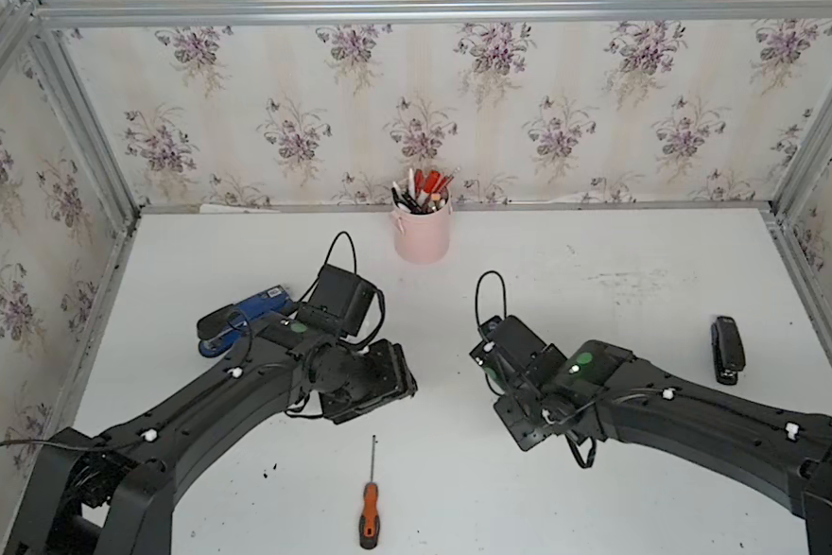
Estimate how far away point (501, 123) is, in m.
1.144
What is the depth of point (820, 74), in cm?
106.8
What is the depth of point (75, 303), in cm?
111.4
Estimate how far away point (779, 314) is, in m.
1.098
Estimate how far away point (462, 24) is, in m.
1.025
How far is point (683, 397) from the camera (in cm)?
55.9
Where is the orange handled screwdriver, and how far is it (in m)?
(370, 523), 0.852 m
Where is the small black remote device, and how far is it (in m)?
(727, 341), 1.011 m
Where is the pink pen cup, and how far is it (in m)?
(420, 238), 1.140 m
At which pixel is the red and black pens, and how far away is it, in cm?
(424, 193), 111.0 cm
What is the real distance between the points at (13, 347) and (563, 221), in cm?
88.2
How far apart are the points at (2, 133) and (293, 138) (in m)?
0.417
